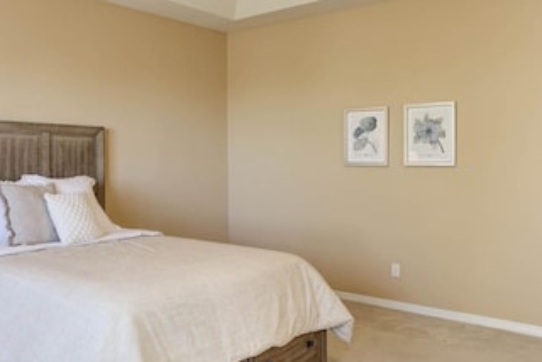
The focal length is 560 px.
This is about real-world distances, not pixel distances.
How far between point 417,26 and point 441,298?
224 centimetres

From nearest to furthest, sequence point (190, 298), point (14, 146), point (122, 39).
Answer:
1. point (190, 298)
2. point (14, 146)
3. point (122, 39)

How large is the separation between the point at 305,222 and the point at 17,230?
293cm

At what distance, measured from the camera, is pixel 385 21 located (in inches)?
196

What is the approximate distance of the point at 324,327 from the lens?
10.5ft

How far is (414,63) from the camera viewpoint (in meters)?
4.86

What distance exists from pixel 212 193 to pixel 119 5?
213 cm

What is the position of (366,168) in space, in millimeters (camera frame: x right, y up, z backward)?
(818, 123, -5145)

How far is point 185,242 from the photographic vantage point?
3558 millimetres

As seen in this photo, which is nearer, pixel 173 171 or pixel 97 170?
pixel 97 170

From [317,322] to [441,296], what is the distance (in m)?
2.00

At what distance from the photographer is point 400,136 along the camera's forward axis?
4.96 m

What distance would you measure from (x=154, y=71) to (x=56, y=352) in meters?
3.39

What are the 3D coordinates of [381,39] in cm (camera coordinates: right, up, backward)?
(94, 124, -499)

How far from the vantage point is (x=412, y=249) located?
4.95 meters

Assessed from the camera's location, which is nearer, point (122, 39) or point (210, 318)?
point (210, 318)

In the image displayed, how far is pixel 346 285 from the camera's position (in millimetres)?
5309

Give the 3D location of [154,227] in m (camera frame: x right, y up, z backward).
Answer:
(-1.10, -0.44, -5.17)

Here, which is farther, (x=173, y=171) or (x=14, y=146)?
(x=173, y=171)

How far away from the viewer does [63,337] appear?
222 cm

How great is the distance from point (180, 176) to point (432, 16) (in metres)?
2.64

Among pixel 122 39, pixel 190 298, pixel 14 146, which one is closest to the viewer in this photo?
pixel 190 298

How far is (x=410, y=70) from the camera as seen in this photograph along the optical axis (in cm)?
488
